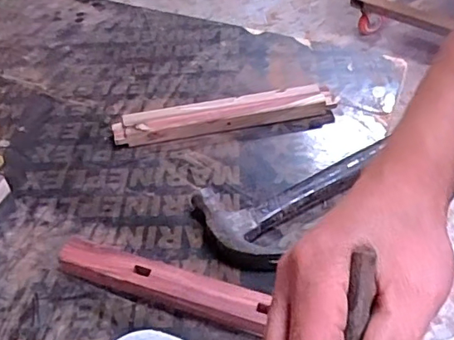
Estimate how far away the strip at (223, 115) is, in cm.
72.3
